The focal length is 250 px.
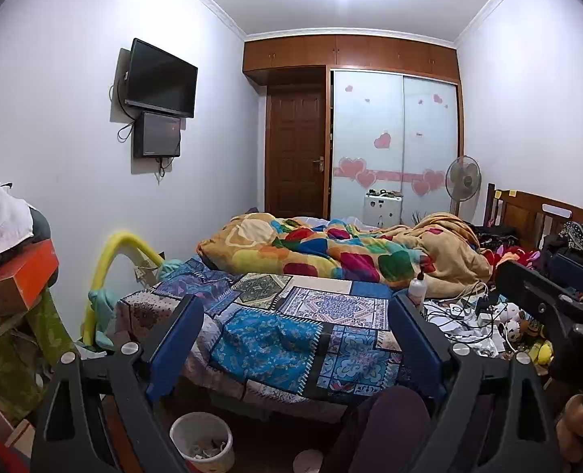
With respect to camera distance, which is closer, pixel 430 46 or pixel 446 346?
pixel 446 346

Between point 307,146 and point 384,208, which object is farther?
point 307,146

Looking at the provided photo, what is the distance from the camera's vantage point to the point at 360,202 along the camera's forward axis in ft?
8.452

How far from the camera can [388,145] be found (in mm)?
2369

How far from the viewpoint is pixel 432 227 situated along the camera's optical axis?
1.135 meters

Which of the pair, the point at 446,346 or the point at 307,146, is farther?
the point at 307,146

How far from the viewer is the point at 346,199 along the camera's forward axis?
259.9 centimetres

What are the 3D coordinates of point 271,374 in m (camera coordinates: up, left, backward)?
(-0.347, 0.052, -0.552)

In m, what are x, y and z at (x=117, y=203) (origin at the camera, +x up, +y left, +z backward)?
(0.186, 1.007, -1.169)

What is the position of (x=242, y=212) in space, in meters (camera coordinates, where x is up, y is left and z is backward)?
(0.291, 0.605, -3.021)

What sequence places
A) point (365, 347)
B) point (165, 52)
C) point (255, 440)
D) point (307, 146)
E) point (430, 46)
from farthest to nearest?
point (307, 146) > point (430, 46) > point (165, 52) > point (255, 440) > point (365, 347)

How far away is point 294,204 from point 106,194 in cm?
253.5

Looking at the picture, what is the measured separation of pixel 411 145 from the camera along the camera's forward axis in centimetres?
231.5

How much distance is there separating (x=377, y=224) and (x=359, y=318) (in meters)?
1.720

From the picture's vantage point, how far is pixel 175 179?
1686 mm

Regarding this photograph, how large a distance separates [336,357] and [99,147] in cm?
143.9

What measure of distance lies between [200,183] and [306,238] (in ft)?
4.294

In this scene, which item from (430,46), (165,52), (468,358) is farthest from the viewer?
(430,46)

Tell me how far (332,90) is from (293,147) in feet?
3.334

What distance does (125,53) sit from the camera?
906 millimetres

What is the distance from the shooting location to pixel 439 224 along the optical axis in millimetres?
1135

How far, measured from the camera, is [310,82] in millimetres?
2822

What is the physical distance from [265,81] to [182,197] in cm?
211.1
